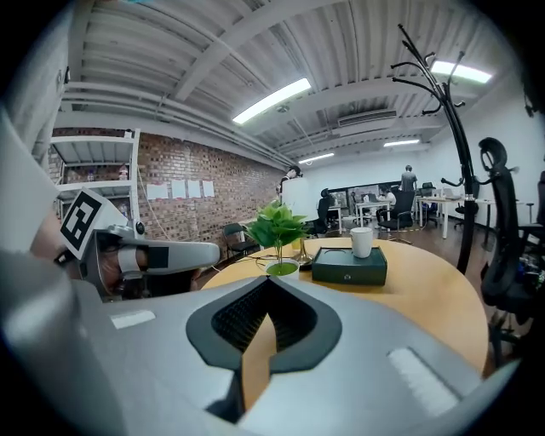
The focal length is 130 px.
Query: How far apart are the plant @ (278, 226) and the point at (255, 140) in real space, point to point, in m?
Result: 3.0 metres
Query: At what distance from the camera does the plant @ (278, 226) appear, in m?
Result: 0.3 metres
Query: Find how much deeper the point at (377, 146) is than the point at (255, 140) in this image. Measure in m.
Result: 0.9 metres
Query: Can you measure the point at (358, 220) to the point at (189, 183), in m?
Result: 5.1 metres
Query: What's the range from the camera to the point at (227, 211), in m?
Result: 2.7 metres
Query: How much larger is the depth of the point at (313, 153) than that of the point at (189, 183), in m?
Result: 3.0 metres
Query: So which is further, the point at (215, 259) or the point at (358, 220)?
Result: the point at (358, 220)
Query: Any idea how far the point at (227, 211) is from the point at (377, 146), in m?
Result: 5.5 metres
